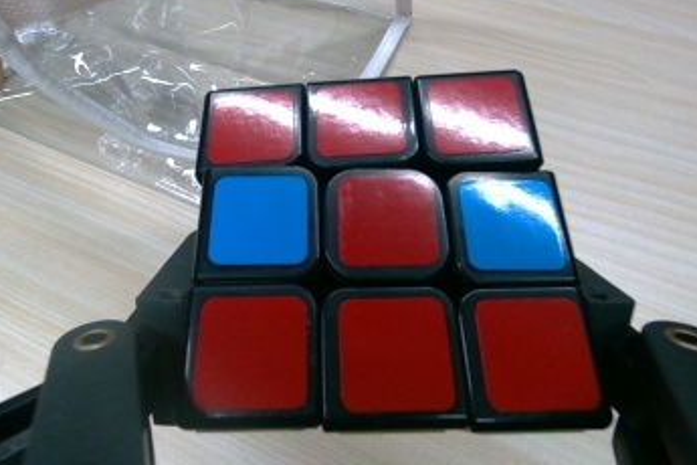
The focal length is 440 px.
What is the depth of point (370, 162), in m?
0.082
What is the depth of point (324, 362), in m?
0.066
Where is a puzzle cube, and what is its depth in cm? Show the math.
Position in the image: (388, 253)
Endpoints: (197, 252), (573, 249)
Size in pixels = √((573 - 197)² + (252 - 249)²) = 376 px
Physical size ≈ 6.4 cm
Depth = focal length · physical size / size in pixels = 440 · 6.4 / 376 = 7.5 cm
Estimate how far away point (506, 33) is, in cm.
30.3
